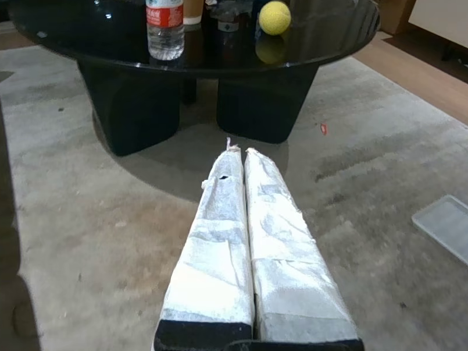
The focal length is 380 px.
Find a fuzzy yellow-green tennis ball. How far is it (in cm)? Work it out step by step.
Pixel: (274, 18)
Edges: (258, 18), (290, 18)
Size in pixels = 290 − 258 = 32 px
Physical size ≈ 6.4 cm
Distance from the camera = focal length × physical size / size in pixels = 380 × 6.4 / 32 = 76.0 cm
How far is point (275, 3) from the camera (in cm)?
76.9
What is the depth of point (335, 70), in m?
1.645
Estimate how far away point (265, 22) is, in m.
0.771
